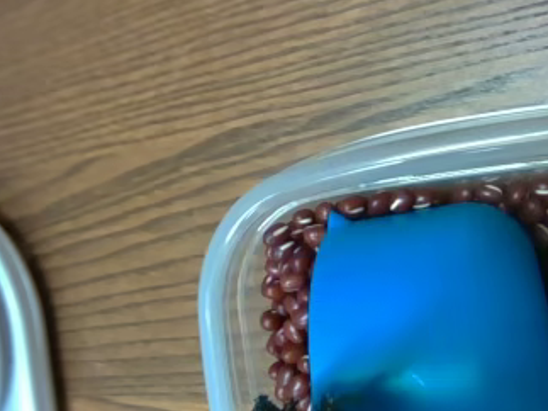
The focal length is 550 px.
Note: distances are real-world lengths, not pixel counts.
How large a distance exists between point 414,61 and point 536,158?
3.35 inches

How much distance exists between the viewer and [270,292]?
15.6 cm

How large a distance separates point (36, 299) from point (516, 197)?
24.3cm

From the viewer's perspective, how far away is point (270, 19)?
8.78 inches

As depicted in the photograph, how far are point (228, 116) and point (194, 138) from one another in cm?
2.0

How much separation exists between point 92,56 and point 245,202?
0.162 m

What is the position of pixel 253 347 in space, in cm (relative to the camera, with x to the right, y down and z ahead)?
(-0.6, 4.1, 16.0)

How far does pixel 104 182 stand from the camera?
27.1 cm

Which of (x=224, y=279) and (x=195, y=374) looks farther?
(x=195, y=374)

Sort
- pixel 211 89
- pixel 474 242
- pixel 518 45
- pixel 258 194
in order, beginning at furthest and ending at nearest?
pixel 211 89, pixel 518 45, pixel 258 194, pixel 474 242

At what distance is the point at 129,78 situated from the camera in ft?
0.854

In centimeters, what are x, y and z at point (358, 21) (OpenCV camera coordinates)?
(3.2, -6.8, 20.5)

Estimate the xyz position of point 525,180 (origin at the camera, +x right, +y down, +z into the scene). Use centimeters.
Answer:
(6.3, -0.6, 13.4)

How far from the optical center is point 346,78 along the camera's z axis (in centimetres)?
20.8

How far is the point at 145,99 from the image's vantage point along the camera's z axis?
0.842 feet

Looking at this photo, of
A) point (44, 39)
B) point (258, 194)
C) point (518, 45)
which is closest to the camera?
point (258, 194)

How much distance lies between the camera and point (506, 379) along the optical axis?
0.339 ft

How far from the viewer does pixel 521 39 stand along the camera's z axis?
178mm

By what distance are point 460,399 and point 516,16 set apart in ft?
0.438

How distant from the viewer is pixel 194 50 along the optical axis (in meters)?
0.242

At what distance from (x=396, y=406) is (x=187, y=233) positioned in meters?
0.162

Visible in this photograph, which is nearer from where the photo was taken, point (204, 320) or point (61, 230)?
point (204, 320)
